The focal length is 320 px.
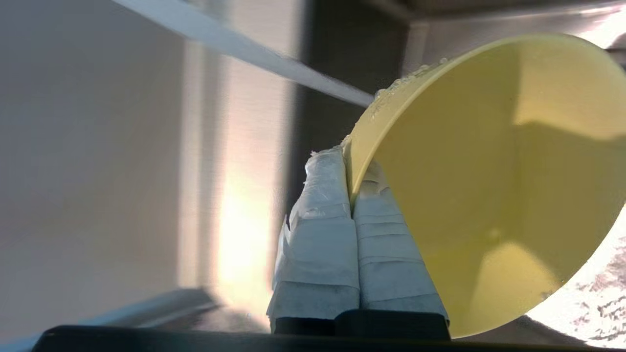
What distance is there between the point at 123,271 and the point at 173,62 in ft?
1.02

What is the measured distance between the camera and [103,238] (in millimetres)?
432

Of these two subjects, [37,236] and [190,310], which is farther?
[190,310]

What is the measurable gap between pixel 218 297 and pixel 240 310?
0.06m

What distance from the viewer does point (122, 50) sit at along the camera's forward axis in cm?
39.1

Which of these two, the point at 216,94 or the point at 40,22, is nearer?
the point at 40,22

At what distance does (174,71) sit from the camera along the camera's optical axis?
0.44m

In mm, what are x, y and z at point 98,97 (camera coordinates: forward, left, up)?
(387, 269, 99)

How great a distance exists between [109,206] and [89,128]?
10.7cm

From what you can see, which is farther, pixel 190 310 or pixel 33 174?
pixel 190 310

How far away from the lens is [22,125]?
349mm

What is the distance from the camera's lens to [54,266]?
0.40m

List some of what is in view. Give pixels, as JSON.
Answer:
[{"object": "bowl", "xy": [489, 186]}]

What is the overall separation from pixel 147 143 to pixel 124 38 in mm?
134

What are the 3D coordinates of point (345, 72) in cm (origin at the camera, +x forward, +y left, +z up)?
(42.0, -4.1, 13.9)

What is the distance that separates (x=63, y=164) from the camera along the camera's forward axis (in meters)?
0.38

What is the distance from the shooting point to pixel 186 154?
474mm

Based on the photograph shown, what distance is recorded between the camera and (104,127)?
1.310 ft
